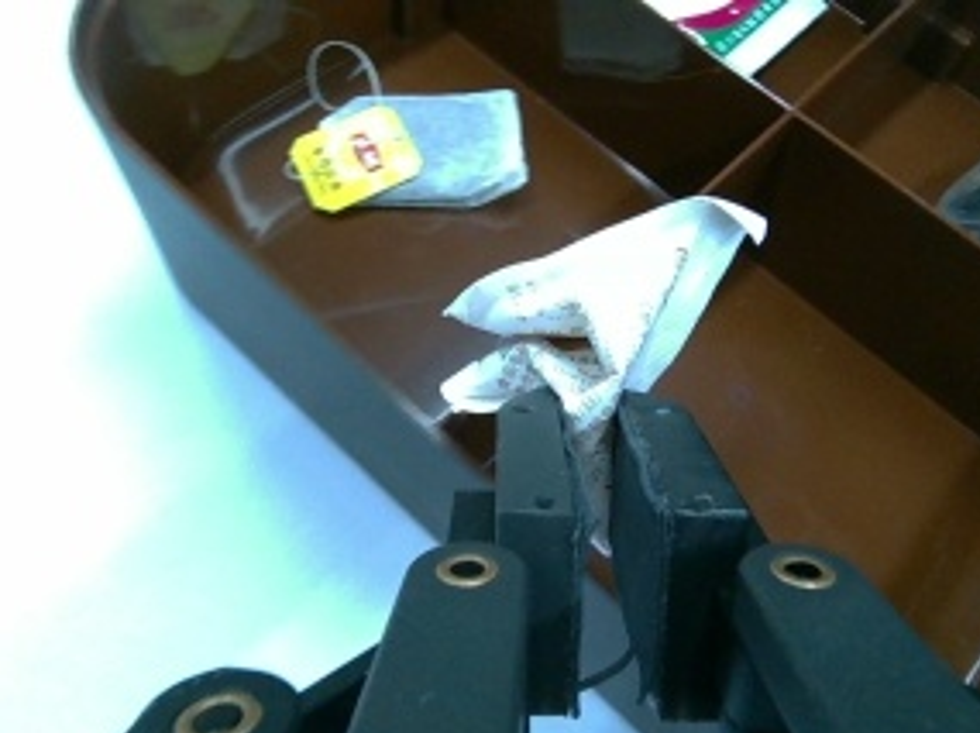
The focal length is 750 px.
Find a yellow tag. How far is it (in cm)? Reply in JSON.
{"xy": [359, 156], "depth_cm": 20.9}
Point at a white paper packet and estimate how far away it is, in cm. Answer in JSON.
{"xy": [617, 294], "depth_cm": 10.5}
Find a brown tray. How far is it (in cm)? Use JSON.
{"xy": [974, 428], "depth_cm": 20.6}
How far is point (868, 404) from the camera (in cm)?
20.6
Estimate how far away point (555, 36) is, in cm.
21.7
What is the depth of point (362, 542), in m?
0.176
